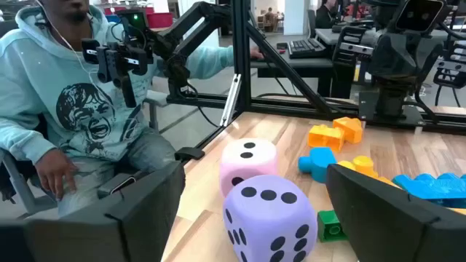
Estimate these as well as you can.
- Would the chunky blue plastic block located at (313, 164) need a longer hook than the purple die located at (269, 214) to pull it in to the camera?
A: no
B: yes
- B: yes
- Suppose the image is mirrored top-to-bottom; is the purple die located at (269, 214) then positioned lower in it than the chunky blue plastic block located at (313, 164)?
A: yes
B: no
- B: no
